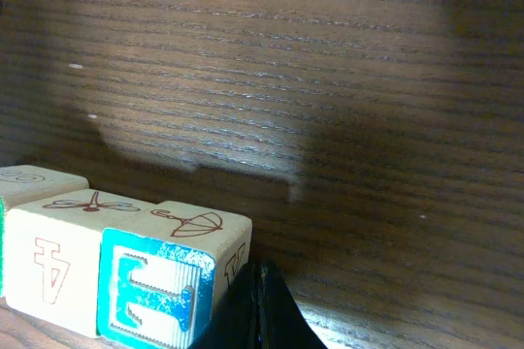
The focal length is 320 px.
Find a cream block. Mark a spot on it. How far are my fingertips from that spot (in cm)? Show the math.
Where the fingertips would meet: pixel (249, 288), depth ≈ 9.5 cm
Cream block: pixel (55, 224), depth ≈ 7.8 cm
Ahead = object depth - fingertip depth = 7.8 - 9.5 = -1.7 cm
Right of the fingertips ≈ -4.8 cm
Down from the fingertips ≈ -2.2 cm
Straight-line distance = √(ahead² + right² + down²) = √((-1.7)² + (-4.8)² + (-2.2)²) = 5.5 cm
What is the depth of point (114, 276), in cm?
7.5
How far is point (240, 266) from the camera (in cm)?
8.7
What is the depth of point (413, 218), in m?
0.084
